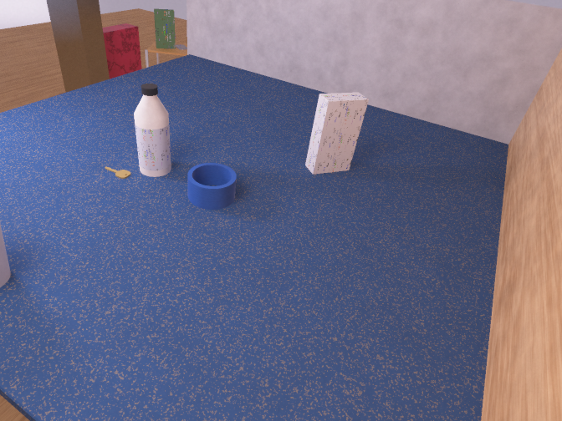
* **range to the bottle at 152,134 (millimeters):** 720
* **farther one between the box at 335,131 and the point at 459,48:** point at 459,48
* **the bottle at 152,134 ↔ the box at 335,131 distance (millimeters):** 375
* **more remote of the point at 200,168 and the point at 201,384:** point at 200,168
* **the point at 344,146-the point at 494,78 closer to camera:** point at 344,146
* **sensor-to-point at 193,185 distance (millimeters):** 695
